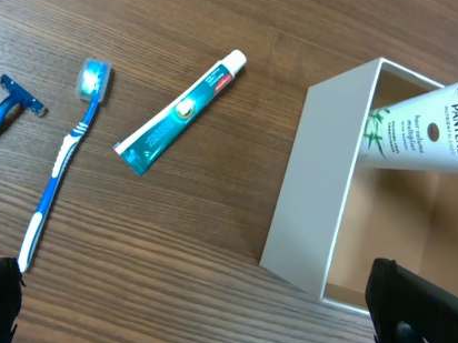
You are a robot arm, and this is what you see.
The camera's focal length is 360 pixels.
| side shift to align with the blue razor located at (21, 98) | left by 5.6 inches |
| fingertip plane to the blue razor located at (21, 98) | 8.2 inches |
